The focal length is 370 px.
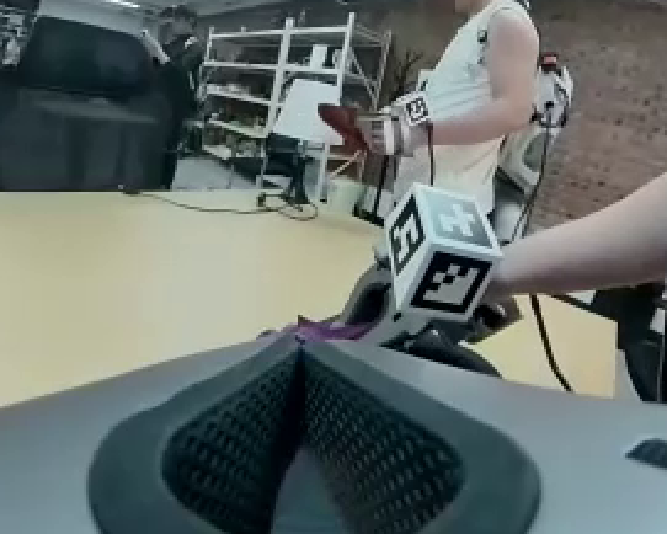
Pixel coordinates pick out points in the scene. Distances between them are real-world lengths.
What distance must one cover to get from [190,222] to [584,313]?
88.1cm

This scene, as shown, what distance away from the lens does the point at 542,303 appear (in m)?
0.790

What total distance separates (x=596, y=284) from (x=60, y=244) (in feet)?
2.324

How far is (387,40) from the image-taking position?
3.377 meters

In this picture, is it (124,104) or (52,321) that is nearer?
(52,321)

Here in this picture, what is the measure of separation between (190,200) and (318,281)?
44.9 centimetres

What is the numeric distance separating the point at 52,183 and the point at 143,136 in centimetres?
26.8

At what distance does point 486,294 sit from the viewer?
0.331 metres

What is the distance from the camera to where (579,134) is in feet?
8.276

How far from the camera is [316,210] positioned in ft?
3.567

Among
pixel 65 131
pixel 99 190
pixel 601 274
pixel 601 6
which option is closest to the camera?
pixel 601 274

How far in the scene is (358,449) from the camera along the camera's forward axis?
9.8 cm

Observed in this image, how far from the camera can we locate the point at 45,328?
1.199 ft

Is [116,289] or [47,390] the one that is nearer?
[47,390]

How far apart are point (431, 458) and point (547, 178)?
3270 millimetres

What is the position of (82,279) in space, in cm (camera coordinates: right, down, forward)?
(-35.0, 3.4, 47.0)

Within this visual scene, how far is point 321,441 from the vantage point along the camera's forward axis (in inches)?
4.44

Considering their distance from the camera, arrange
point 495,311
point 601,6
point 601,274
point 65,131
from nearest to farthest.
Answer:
point 601,274, point 495,311, point 65,131, point 601,6

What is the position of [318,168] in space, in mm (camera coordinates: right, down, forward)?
(-144, -991, 3689)

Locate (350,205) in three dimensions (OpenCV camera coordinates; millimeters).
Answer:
(175, -599, 3659)

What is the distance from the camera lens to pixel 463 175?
3.194ft

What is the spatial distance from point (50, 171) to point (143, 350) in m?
0.625

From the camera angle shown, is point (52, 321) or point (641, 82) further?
point (641, 82)
